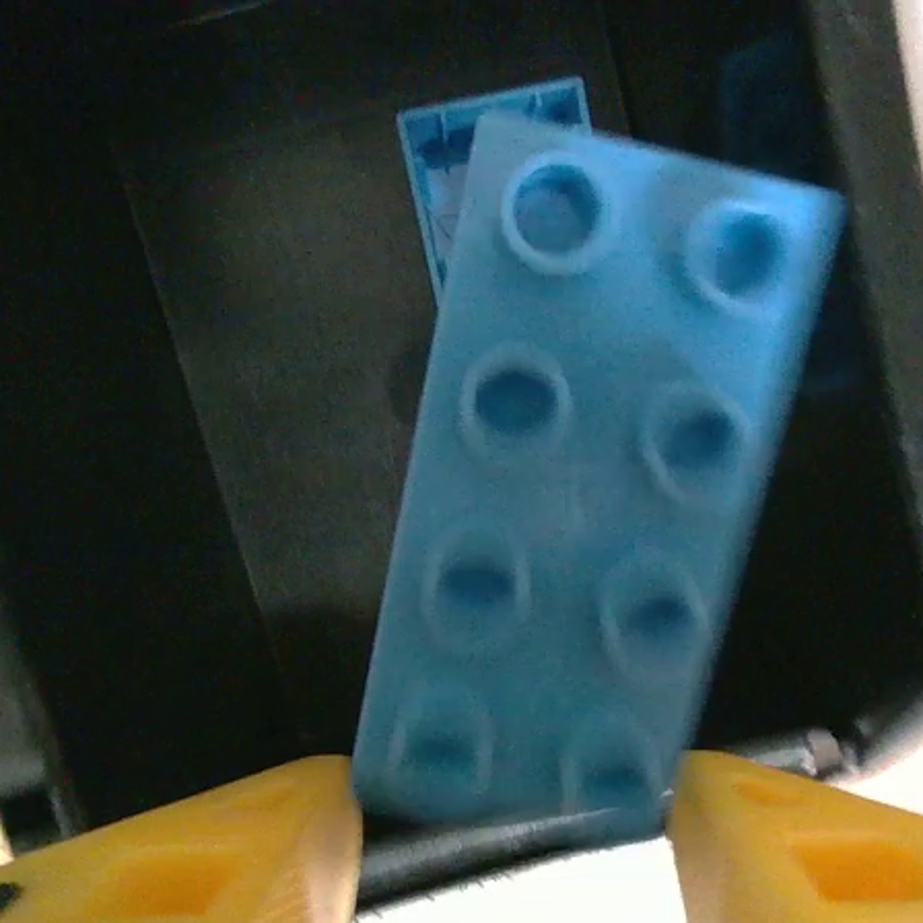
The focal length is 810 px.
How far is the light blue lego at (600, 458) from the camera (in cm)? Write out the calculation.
True size: about 6.7 cm
Edges: (527, 814), (663, 154)
Apparent size = sqrt((663 - 527)^2 + (814 - 154)^2) = 674 px
Depth = focal length * true size / apparent size = 810 * 6.7 / 674 = 8.1 cm
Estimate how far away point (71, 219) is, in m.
0.130
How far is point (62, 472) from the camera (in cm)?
10.8
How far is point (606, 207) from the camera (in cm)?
7.4
